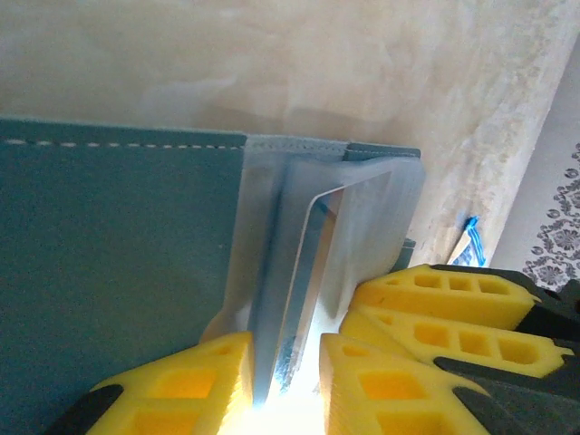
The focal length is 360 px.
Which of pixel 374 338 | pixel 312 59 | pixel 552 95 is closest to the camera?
pixel 312 59

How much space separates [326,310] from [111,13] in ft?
0.320

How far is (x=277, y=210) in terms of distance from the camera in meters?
0.092

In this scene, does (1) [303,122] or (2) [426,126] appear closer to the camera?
(1) [303,122]

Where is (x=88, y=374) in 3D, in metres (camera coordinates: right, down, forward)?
(-0.037, 0.029, 0.066)

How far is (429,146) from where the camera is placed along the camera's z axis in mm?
172

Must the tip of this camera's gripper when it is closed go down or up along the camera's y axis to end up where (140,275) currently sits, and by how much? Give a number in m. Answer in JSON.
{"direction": "up", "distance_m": 0.024}

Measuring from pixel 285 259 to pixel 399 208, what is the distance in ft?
0.192

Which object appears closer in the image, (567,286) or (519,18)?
(567,286)

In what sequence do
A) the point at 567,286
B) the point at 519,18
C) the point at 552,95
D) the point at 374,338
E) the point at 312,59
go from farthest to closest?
the point at 552,95 → the point at 519,18 → the point at 567,286 → the point at 374,338 → the point at 312,59

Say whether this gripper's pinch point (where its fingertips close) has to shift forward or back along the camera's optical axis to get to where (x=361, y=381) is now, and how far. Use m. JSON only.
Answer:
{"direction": "back", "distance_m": 0.026}

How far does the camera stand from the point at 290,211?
0.090 meters

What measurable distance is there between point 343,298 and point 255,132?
7.0 cm

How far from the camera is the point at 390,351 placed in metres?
0.108

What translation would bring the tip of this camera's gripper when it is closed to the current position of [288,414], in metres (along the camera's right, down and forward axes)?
(0.001, 0.050, 0.060)

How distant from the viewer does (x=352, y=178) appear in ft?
0.304

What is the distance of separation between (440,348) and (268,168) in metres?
0.073

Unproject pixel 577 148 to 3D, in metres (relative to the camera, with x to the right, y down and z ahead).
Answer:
(0.383, -0.094, 0.459)

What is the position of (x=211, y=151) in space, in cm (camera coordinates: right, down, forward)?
(-1.4, -1.3, 6.8)

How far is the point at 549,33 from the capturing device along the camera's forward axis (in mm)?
278

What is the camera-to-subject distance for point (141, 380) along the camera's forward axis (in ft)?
0.216

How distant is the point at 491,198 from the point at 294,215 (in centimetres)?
31.8

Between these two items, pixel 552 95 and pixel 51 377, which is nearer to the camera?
pixel 51 377

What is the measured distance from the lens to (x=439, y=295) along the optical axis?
0.432 feet

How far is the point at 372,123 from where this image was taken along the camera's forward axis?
0.407ft

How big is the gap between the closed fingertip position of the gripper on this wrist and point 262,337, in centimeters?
1.0

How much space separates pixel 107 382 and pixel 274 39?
78 mm
